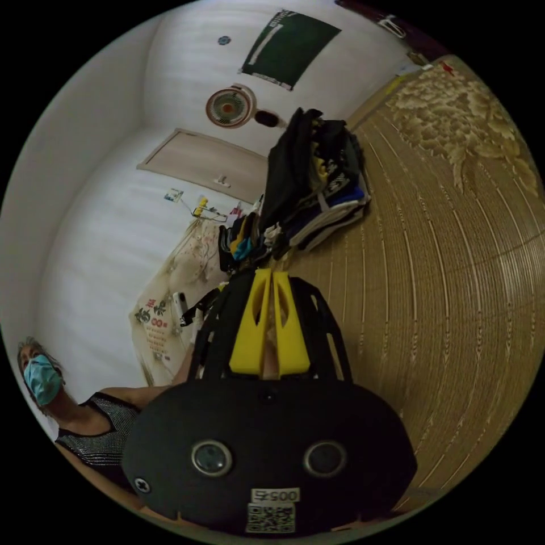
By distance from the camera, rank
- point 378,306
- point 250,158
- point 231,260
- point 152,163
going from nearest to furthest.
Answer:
1. point 378,306
2. point 231,260
3. point 152,163
4. point 250,158

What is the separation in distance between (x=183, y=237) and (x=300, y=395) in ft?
5.58

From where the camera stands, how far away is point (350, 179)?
0.937 ft

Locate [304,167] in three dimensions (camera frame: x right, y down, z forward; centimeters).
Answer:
(6.6, -23.4, 29.5)

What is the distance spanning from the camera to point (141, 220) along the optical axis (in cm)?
128.2

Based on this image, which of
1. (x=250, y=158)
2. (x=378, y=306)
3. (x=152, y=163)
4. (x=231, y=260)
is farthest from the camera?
(x=250, y=158)

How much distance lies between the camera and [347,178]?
0.933 ft

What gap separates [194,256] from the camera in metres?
1.36

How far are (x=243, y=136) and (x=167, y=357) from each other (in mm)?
2881

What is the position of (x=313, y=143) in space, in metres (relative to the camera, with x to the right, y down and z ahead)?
(0.096, -0.318, 0.297)

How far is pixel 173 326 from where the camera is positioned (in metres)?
1.16

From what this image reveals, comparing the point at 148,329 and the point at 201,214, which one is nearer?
the point at 148,329

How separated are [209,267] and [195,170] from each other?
1.37 meters

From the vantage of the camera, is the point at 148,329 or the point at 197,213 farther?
the point at 197,213

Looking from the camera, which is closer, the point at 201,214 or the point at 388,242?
the point at 388,242

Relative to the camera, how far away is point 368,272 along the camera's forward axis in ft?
1.02

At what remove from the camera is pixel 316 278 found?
478 millimetres

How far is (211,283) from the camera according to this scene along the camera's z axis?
4.485 feet

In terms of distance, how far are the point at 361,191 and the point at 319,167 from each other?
0.355 feet

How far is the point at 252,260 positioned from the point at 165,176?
174.9 centimetres

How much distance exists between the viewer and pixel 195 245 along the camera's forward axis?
4.586 feet

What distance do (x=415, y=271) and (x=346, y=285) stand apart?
0.17m

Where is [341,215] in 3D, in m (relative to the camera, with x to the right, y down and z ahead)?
(0.172, -0.154, 0.366)
